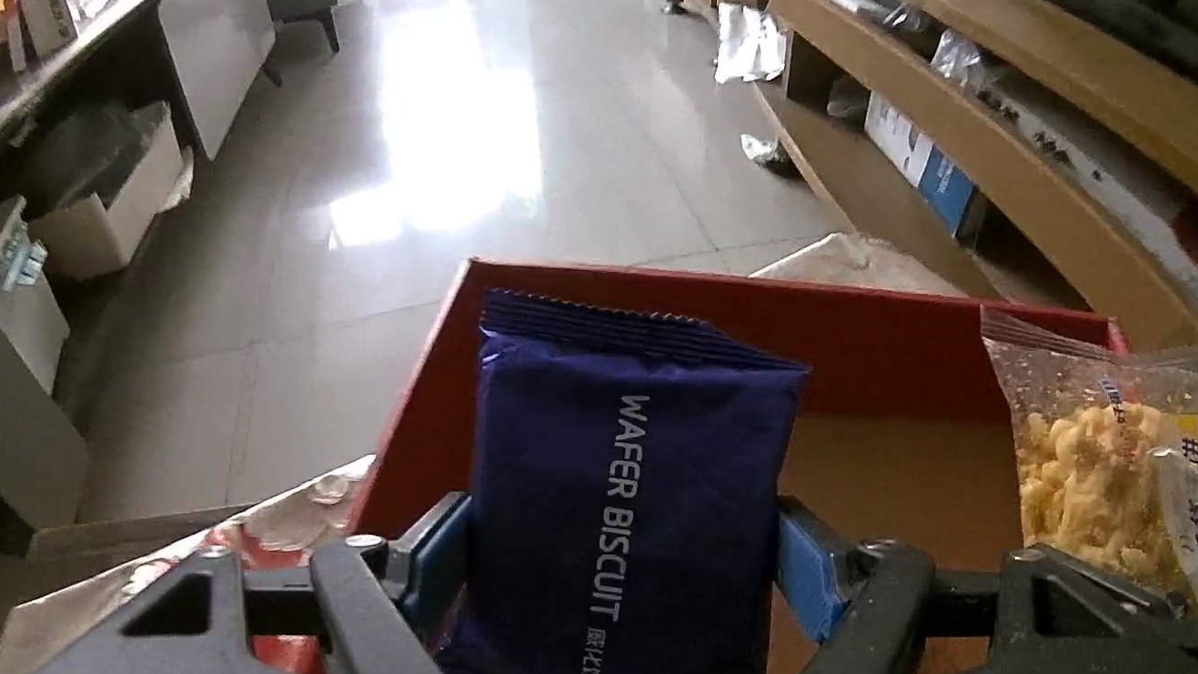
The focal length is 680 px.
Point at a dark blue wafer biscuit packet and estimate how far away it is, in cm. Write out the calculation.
Location: (629, 493)
Opposite edges: (470, 494), (774, 539)
Apparent size = √((774 - 470)² + (539 - 494)²) = 307 px
True size ≈ 5.9 cm
Depth = focal length × true size / apparent size = 680 × 5.9 / 307 = 13.1 cm
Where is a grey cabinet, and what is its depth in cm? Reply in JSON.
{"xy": [216, 11], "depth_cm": 86.8}
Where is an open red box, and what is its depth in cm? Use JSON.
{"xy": [761, 288], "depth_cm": 24.8}
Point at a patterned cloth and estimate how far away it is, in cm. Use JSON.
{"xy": [270, 538], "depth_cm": 25.0}
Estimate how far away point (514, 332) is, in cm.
13.5
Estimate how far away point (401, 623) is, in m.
0.078
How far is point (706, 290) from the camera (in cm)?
25.2
